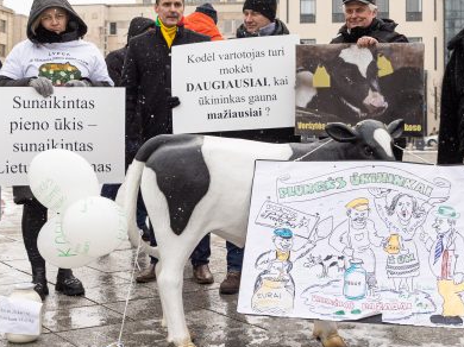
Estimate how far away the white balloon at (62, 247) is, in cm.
331.8
